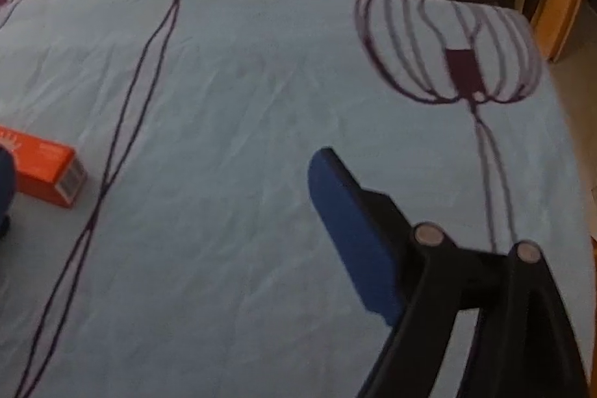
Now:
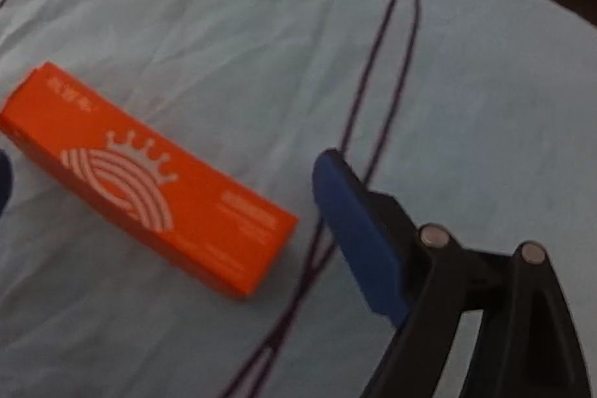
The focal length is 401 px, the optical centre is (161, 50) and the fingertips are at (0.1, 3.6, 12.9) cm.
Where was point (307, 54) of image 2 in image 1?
[97, 84]
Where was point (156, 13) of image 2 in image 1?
[22, 87]
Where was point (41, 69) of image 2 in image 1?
out of view
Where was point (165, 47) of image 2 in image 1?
[26, 102]
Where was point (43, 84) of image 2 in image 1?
out of view
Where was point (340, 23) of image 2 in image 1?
[117, 64]
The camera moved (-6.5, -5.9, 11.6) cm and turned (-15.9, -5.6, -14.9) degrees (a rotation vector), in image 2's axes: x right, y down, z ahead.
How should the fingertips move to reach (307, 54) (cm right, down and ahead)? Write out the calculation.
In image 1: (97, 84)
Lens distortion: small
With the camera's turn undone = (97, 84) rotated by (15.9, 5.6, 14.9) degrees = (144, -40)
Disparity in x = 144 - 307 = -163 px
Pixels from centre = 144 - 161 = -17 px
Depth = (focal length * move right - pixels from centre * move ahead) / disparity = (401 * (-6.5) - (-17) * 11.6) / (-163) = (-2606.5 - (-197.2)) / (-163) = -2409.3 / (-163) = 14.8 cm
Right of the camera: about 5.7 cm
Down from the camera: about 0.2 cm
From the fingertips = (right, down, depth) - fingertips = (5.7, 0.2, 14.8) - (0.1, 3.6, 12.9) = (5.6, -3.4, 1.9) cm
Would the fingertips close on that exact spot? no
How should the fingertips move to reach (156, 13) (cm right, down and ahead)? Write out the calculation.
In image 1: (22, 87)
Lens distortion: too large to triangulate
Depth by eye: about 16.1 cm
Right of the camera = (x - centre x) * depth / focal length = (156 - 161) * 16.1 / 401 = -0.2 cm
Down from the camera = (y - centre y) * depth / focal length = (13 - 50) * 16.1 / 401 = -1.5 cm
From the fingertips = (right, down, depth) - fingertips = (-0.2, -1.5, 16.1) - (0.1, 3.6, 12.9) = (-0.3, -5.1, 3.2) cm
Would the fingertips close on that exact spot? no
